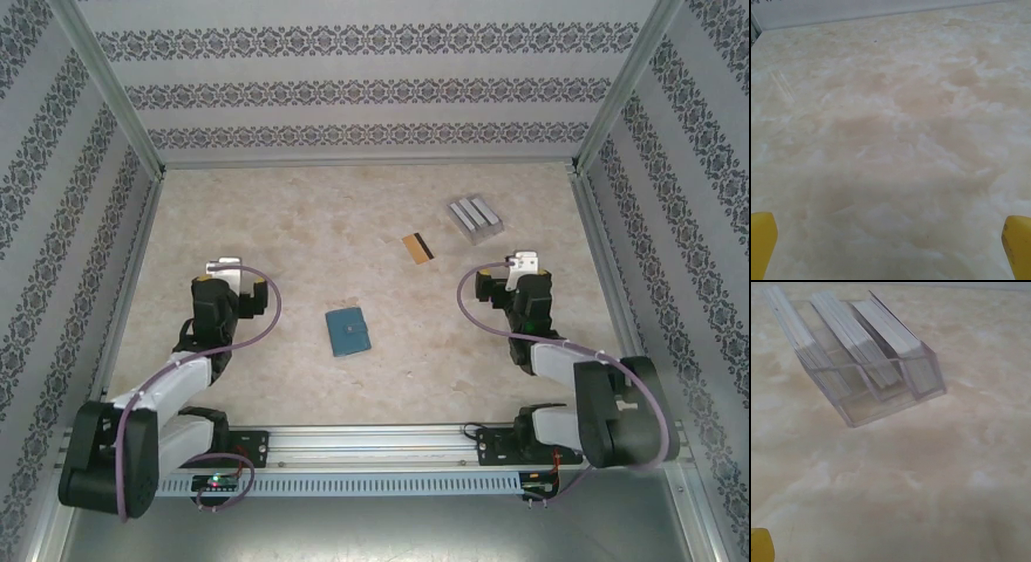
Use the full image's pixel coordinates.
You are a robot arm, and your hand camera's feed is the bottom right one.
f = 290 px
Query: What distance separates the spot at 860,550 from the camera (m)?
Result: 0.172
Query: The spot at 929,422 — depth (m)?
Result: 0.242
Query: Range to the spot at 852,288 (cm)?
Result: 41.1
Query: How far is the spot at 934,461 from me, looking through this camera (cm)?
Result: 21.5
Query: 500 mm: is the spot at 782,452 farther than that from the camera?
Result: No
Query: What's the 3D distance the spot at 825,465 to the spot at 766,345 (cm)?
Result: 17.2
